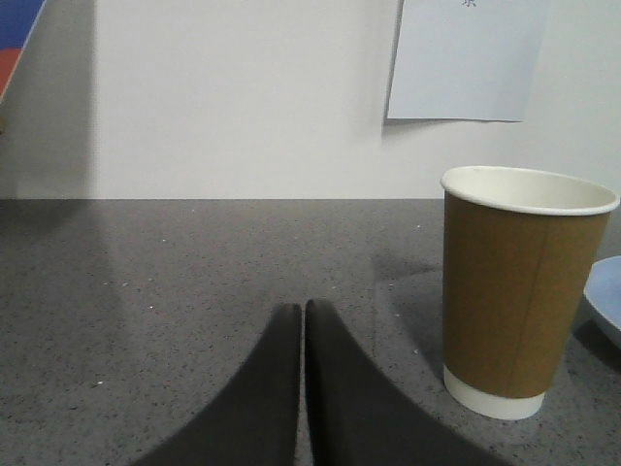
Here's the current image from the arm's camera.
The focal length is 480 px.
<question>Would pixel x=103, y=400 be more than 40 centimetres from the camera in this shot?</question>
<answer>No.</answer>
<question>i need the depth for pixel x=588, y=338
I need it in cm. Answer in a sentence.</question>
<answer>The range from the camera to pixel x=588, y=338 is 36.0 centimetres.</answer>
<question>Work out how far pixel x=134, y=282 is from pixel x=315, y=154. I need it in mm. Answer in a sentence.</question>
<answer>The straight-line distance between pixel x=134, y=282 and pixel x=315, y=154 is 325 millimetres.</answer>
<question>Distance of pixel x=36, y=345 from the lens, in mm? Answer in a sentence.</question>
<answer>The distance between the lens and pixel x=36, y=345 is 334 millimetres.</answer>
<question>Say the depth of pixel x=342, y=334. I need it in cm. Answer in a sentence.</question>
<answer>The camera sees pixel x=342, y=334 at a depth of 9.8 centimetres.</answer>
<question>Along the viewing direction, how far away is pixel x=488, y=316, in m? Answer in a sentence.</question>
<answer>Measured from the camera, pixel x=488, y=316 is 0.255 metres away.</answer>
